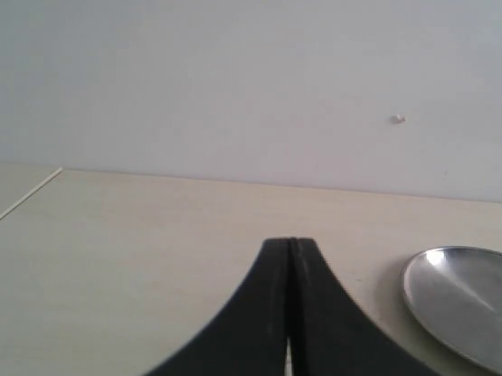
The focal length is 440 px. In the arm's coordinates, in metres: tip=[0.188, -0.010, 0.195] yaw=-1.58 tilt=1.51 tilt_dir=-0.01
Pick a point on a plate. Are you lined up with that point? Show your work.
Plate: at (501, 311)
Spot straight below the gripper: below the picture
Gap right in the picture: about 0.237 m
Gap up in the picture: about 0.260 m
Picture right, in the arm's axes = (cos(yaw), sin(yaw)) = (cos(-1.58), sin(-1.58)) = (-0.009, -1.000)
Picture up, in the arm's axes = (-sin(yaw), cos(yaw)) = (1.000, -0.009)
Move = gap right * picture right + gap up * picture up = 0.237 * (-0.009, -1.000) + 0.260 * (1.000, -0.009) = (0.258, -0.239) m
New position = tip + move = (0.188, -0.010) + (0.258, -0.239) = (0.446, -0.249) m
Length of the move = sqrt(0.258^2 + (-0.239)^2) = 0.352 m
Lined up (within 0.02 m)? 0.352 >= 0.02, so no
